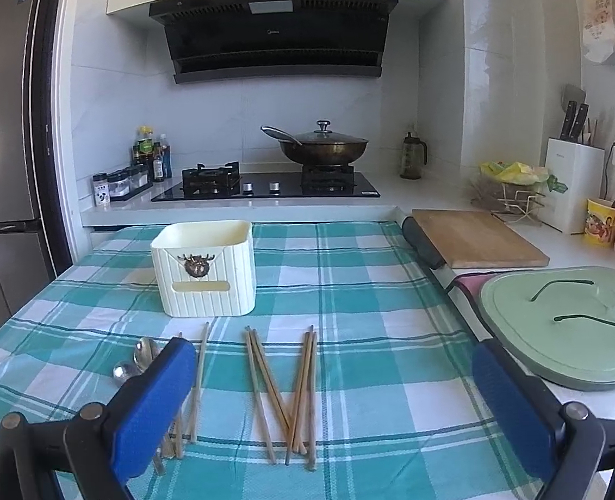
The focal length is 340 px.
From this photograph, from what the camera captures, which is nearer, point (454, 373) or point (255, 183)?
point (454, 373)

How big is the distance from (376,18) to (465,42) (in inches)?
15.47

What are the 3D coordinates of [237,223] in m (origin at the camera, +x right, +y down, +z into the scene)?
(-0.127, -0.047, 0.599)

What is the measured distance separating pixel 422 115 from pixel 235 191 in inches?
33.23

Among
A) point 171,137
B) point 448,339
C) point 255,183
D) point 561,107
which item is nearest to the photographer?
point 448,339

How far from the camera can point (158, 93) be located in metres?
1.324

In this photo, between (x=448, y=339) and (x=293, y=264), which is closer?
(x=448, y=339)

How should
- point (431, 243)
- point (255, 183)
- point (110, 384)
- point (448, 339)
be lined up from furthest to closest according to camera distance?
point (255, 183) > point (431, 243) > point (448, 339) > point (110, 384)

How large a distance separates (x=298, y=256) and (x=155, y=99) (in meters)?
1.154

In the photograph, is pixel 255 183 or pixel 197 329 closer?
pixel 197 329

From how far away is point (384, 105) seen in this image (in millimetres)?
1349

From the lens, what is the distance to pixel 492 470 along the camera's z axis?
240 millimetres

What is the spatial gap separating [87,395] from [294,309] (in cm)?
35.8

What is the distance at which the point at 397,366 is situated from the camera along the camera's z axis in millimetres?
413

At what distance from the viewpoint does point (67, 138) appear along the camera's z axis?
82.2 cm

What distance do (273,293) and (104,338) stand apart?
31.4 centimetres

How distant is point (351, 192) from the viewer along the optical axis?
1053mm

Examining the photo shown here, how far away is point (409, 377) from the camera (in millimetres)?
391

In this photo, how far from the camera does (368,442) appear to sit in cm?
30.4

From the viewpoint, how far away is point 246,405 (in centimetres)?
35.9

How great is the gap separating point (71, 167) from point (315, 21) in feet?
3.313

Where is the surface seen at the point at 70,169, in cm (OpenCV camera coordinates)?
(-77.6, -25.1, 86.5)

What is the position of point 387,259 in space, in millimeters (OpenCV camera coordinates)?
(176, 22, 725)
